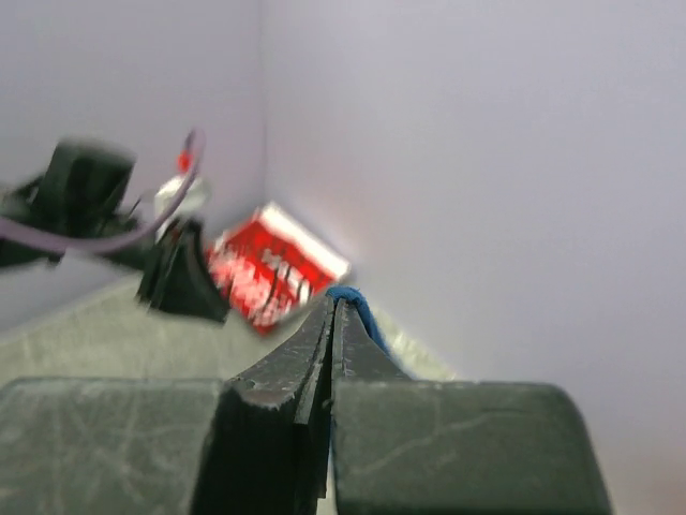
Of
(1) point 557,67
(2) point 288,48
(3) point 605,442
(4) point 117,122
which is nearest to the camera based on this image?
(1) point 557,67

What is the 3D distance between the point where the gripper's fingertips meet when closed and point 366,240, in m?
0.65

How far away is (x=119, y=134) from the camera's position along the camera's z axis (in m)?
0.68

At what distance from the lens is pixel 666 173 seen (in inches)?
16.19

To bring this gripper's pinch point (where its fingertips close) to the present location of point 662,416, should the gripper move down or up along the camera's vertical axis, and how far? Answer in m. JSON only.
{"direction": "down", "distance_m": 0.180}

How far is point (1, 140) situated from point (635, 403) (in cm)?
91.3

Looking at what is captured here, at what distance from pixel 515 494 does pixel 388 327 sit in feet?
2.62

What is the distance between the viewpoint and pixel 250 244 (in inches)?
33.97

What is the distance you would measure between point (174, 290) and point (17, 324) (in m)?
0.46

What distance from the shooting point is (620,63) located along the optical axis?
1.319 ft

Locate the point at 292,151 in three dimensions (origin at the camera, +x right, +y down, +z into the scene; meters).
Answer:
(-0.122, -0.211, 0.858)

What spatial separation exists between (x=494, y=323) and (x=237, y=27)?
2.164ft

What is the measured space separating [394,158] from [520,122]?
212mm

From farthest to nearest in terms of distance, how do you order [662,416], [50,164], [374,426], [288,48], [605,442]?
[288,48], [605,442], [662,416], [50,164], [374,426]

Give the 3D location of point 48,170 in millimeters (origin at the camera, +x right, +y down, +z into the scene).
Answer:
(-295, -83, 405)

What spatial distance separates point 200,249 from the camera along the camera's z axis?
0.50m

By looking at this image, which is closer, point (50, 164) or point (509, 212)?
point (50, 164)

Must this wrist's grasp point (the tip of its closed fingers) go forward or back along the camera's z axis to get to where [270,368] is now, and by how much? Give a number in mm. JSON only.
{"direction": "back", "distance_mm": 64}

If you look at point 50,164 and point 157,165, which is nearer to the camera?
point 50,164

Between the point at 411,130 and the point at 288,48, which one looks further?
the point at 288,48

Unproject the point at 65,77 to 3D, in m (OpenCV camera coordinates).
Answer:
(-0.402, -0.249, 0.585)

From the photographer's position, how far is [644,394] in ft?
1.70

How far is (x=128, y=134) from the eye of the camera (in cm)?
69.4

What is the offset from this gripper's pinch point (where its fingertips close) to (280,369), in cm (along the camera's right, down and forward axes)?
(-0.9, 0.4, -6.5)

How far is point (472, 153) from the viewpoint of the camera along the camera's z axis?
560mm

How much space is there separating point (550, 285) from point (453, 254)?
15.0cm

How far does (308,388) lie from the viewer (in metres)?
0.07
